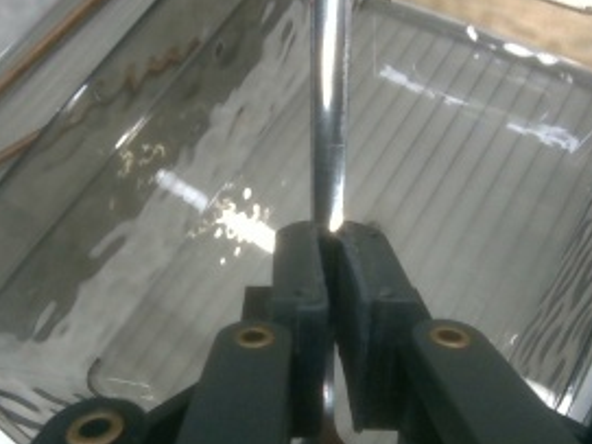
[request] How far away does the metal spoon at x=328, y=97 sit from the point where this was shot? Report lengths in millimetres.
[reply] 88 mm
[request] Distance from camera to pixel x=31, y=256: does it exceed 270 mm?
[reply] No
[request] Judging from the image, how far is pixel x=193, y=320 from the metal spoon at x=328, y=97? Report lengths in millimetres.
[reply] 153 mm
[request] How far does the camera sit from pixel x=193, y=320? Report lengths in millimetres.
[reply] 214 mm
